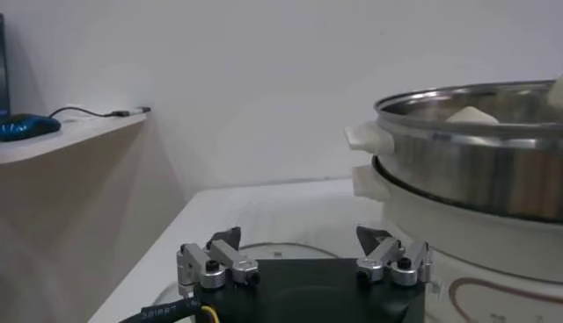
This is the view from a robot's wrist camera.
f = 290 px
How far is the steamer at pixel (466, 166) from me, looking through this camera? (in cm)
23.2
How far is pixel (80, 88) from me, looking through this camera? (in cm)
69.0
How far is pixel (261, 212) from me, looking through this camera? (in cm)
60.5
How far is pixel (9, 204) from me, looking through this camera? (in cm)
79.8
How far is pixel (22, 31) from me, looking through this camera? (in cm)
65.6
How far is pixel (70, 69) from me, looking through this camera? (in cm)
67.7
